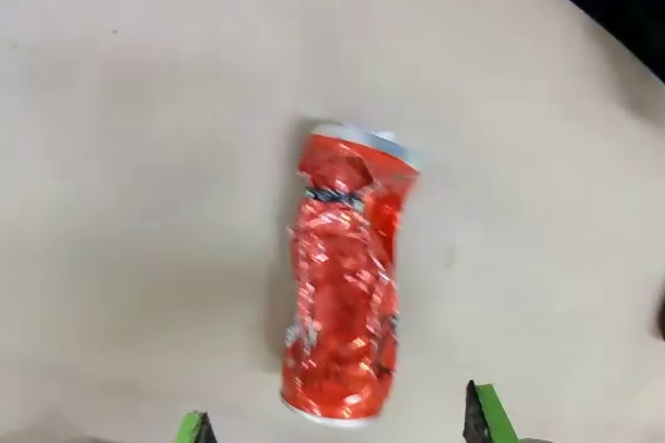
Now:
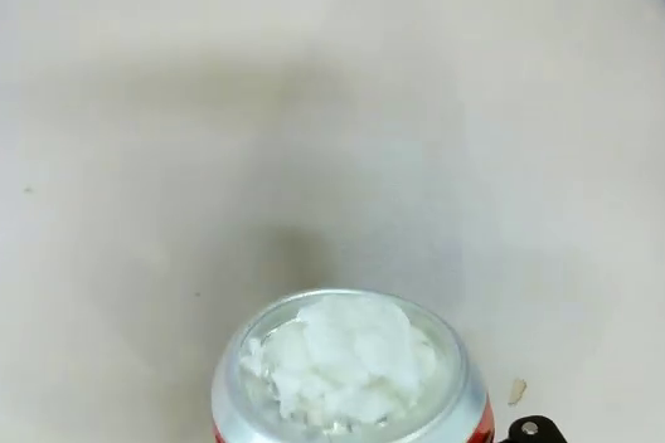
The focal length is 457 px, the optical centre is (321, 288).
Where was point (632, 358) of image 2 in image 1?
[536, 258]
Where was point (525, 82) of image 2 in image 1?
[481, 47]
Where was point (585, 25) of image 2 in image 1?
[527, 21]
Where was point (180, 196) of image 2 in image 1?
[245, 62]
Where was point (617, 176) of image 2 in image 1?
[534, 122]
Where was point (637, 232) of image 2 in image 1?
[544, 164]
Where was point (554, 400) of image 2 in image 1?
[477, 275]
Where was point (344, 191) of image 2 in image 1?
[356, 85]
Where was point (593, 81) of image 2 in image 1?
[526, 57]
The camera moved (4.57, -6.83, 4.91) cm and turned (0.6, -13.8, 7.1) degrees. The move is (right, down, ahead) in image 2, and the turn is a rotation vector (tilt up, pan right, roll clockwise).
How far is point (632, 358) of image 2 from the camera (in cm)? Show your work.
Same point in image 1: (536, 258)
Lens distortion: too large to triangulate
Estimated depth ≈ 17.5 cm
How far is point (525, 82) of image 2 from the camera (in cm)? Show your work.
Same point in image 1: (481, 47)
Lens distortion: too large to triangulate
Estimated depth ≈ 14.2 cm
